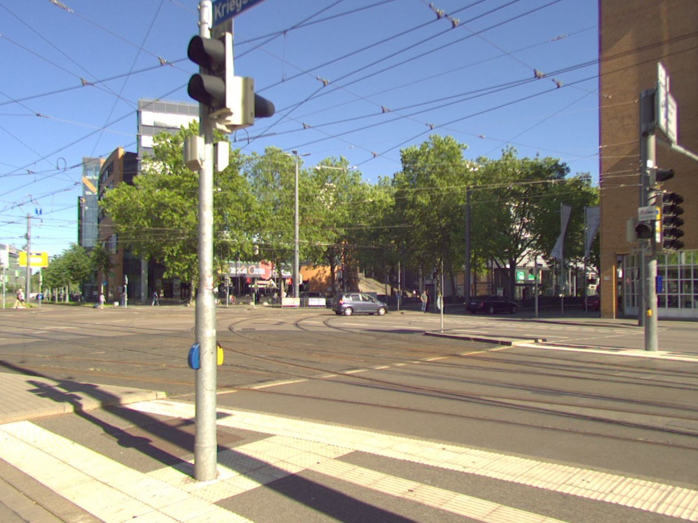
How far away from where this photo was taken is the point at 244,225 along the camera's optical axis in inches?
2655

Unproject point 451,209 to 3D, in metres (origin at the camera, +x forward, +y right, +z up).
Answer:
(62.48, 11.51, 5.70)

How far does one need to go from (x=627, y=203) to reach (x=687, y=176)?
10.4 feet

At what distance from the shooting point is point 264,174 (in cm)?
6991

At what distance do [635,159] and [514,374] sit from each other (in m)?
27.6

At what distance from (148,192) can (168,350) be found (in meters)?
45.8

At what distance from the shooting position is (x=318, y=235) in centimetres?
6902

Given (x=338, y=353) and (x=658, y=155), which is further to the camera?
(x=658, y=155)

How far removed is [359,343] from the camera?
15917mm

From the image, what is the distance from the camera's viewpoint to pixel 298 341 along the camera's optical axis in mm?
16555

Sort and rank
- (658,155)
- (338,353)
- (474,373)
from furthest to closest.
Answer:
(658,155) > (338,353) > (474,373)

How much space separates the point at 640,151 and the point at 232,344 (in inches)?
931

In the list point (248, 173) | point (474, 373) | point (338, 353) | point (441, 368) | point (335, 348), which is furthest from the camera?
point (248, 173)

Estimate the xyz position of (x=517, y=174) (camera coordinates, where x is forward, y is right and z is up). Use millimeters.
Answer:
(62783, 18917, 9502)

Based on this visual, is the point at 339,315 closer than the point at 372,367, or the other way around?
the point at 372,367

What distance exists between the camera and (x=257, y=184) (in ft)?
223

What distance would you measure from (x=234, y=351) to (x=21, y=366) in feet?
15.6

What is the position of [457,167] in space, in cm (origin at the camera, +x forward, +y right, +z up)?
(6112, 1194, 1004)

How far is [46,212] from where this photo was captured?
2847 cm

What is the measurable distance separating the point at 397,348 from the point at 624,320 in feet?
79.9

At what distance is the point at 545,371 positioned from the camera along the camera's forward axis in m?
10.1

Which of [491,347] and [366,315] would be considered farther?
[366,315]

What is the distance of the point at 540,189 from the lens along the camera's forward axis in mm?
63102
